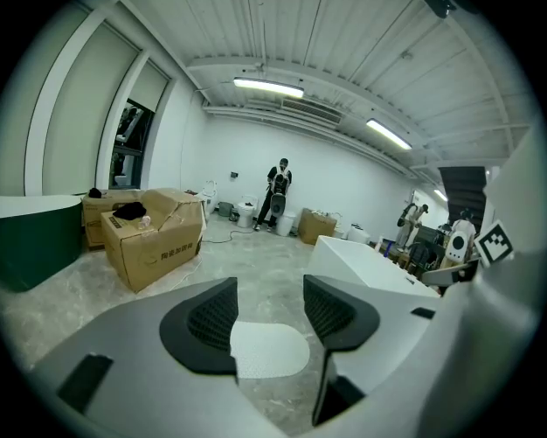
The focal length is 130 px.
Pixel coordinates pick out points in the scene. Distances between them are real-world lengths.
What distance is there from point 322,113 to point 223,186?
2860 mm

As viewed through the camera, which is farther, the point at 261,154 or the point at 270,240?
the point at 261,154

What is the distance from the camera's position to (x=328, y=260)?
103.1 cm

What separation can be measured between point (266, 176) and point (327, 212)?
5.947ft

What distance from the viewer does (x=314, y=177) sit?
3221mm

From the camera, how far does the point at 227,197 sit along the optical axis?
326.6cm

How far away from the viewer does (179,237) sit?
3.183 ft

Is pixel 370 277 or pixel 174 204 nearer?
pixel 370 277

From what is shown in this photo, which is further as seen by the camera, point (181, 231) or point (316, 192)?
point (316, 192)

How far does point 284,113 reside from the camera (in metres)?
2.389

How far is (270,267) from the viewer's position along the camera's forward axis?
1.542m

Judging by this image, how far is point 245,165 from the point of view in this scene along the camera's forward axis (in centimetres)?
311.2

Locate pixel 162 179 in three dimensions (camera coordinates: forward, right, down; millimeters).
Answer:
(1990, -2117, -740)

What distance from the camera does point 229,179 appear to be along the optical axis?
317.0 cm

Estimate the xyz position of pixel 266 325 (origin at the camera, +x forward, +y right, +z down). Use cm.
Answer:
(78.3, -4.9, 75.2)

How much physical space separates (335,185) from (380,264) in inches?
108.56

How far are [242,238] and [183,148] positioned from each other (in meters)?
2.347
